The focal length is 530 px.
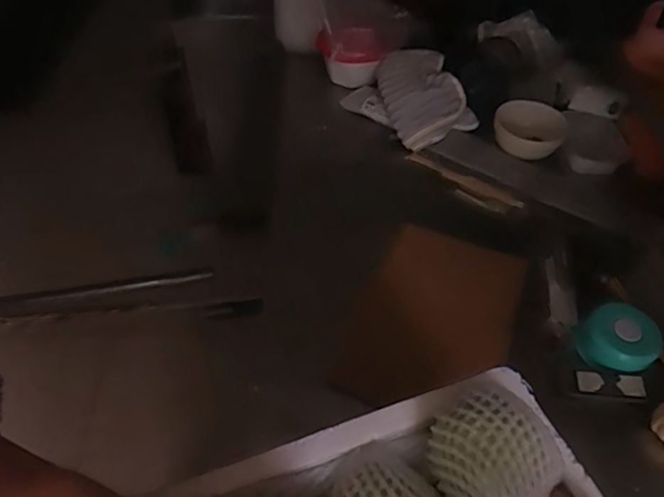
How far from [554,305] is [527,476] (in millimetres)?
402

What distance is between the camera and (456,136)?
0.855 meters

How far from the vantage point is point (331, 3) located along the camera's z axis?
857mm

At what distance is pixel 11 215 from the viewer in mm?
1485

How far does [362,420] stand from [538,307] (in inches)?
14.17

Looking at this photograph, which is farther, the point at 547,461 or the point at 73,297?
the point at 73,297

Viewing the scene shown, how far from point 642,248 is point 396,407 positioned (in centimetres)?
45.6

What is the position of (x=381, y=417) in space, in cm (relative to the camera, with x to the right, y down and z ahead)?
(3.6, 12.4, 38.7)

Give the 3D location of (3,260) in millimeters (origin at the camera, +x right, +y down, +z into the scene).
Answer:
(-901, 32, 1451)

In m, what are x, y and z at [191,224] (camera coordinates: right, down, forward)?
(-0.479, -0.084, 1.804)

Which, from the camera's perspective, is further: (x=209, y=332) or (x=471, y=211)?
(x=209, y=332)

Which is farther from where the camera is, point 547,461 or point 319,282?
point 319,282

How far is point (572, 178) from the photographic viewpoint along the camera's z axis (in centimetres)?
81.4

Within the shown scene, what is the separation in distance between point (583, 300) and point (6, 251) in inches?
57.05

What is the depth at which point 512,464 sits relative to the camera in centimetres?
32.4

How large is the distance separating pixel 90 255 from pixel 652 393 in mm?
1515

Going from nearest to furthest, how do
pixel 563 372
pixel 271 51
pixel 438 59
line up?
pixel 563 372 → pixel 438 59 → pixel 271 51

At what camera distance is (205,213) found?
177.1cm

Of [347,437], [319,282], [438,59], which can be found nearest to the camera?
[347,437]

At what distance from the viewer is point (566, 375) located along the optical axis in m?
0.616

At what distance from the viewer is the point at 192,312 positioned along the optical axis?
4.872ft

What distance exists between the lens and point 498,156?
2.772 feet

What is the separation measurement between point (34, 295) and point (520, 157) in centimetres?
135.6
